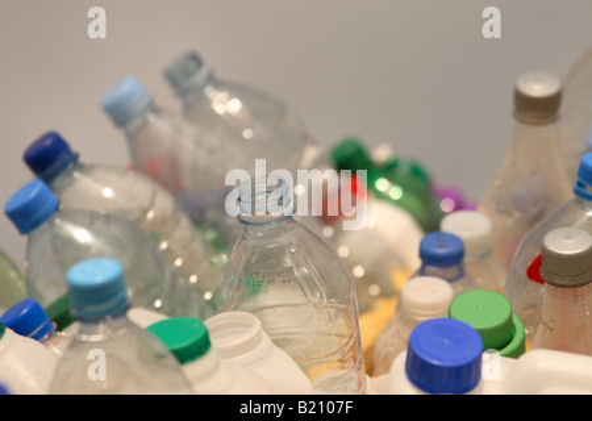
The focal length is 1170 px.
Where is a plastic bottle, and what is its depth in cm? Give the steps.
Position in the image: (294, 288)
Endpoints: (241, 186), (349, 391)
Size in the image = sqrt((349 - 241)^2 + (391 - 186)^2) = 232 px
Actual size: about 14.7 cm
Depth = focal length * actual size / size in the image = 1170 * 14.7 / 232 = 74.1 cm
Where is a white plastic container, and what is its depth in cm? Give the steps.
Position in the image: (257, 351)
Endpoints: (211, 317), (311, 394)
Size in the image = sqrt((311 - 211)^2 + (394 - 317)^2) = 126 px
Actual size: about 7.2 cm
Depth = focal length * actual size / size in the image = 1170 * 7.2 / 126 = 66.9 cm
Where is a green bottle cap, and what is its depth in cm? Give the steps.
Position in the image: (183, 337)
Endpoints: (150, 325), (208, 349)
Size in the image = sqrt((208 - 150)^2 + (349 - 325)^2) = 63 px
Actual size: about 3.4 cm
Depth = focal length * actual size / size in the image = 1170 * 3.4 / 63 = 63.1 cm
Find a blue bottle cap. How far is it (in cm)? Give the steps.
Position in the image: (444, 357)
Endpoints: (409, 336), (480, 378)
Size in the image = sqrt((480 - 409)^2 + (378 - 336)^2) = 82 px
Actual size: about 4.4 cm
Depth = focal length * actual size / size in the image = 1170 * 4.4 / 82 = 62.8 cm
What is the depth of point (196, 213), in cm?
107.1
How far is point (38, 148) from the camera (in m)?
0.902
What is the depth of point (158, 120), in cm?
105.2
